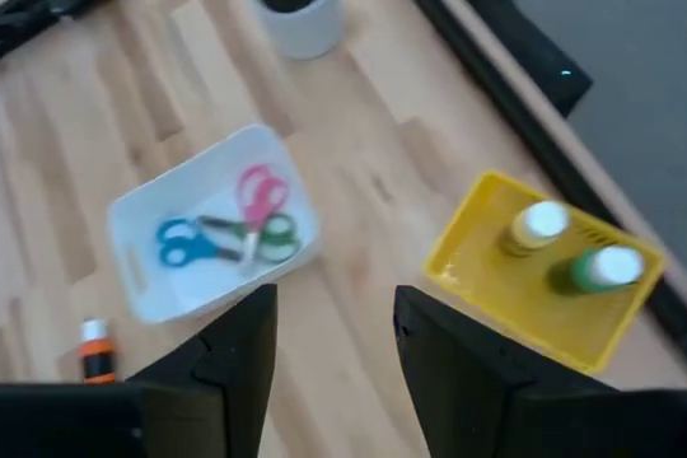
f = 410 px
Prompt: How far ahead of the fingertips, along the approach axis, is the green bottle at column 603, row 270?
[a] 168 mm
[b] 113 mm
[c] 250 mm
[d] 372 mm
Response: a

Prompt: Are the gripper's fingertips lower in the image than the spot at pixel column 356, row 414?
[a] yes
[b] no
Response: b

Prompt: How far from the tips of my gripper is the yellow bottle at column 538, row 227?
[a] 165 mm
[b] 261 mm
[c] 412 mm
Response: b

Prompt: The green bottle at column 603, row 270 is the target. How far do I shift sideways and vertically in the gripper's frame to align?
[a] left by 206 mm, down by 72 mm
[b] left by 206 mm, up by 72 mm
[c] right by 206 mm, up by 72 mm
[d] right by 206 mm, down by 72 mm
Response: d

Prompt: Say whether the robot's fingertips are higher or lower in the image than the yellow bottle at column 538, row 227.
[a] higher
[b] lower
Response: b

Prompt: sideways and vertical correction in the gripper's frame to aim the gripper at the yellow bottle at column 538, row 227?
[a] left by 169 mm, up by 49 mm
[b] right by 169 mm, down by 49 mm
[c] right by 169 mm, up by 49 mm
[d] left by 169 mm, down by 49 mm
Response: b

